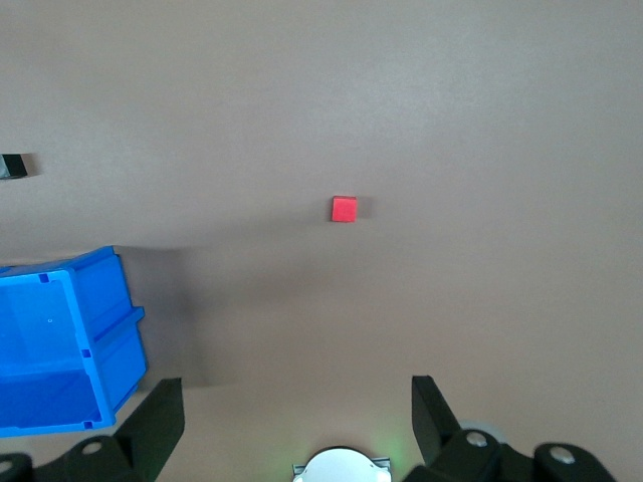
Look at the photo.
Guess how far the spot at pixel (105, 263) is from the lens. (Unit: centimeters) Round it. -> Roughly 62 centimeters from the viewpoint.
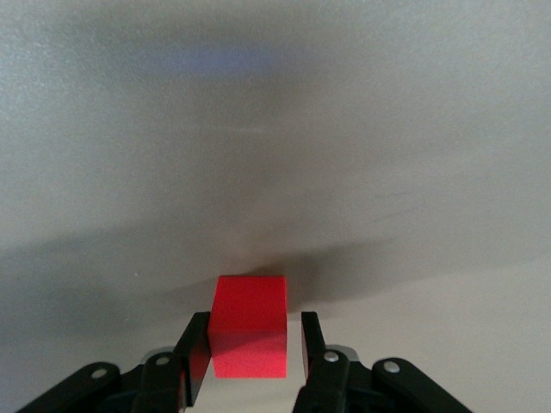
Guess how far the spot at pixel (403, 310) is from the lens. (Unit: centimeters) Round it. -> Roughly 18 centimeters from the viewpoint.
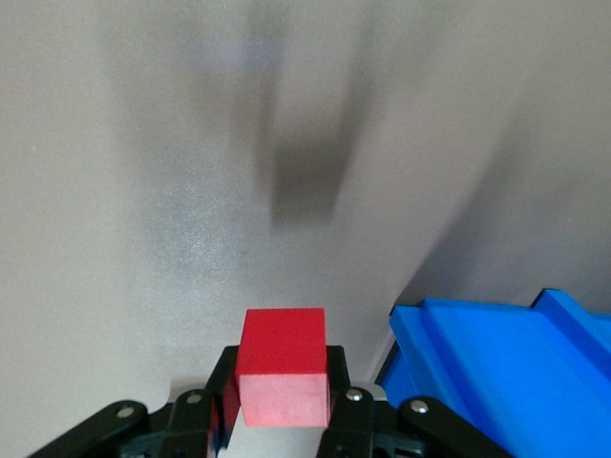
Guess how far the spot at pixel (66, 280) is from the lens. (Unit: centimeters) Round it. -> Roughly 22 centimeters from the viewpoint.
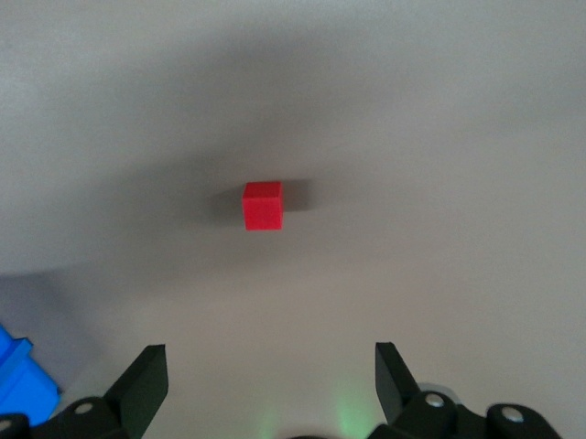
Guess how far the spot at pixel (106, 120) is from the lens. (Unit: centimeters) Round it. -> Roughly 32 centimeters from the viewpoint.
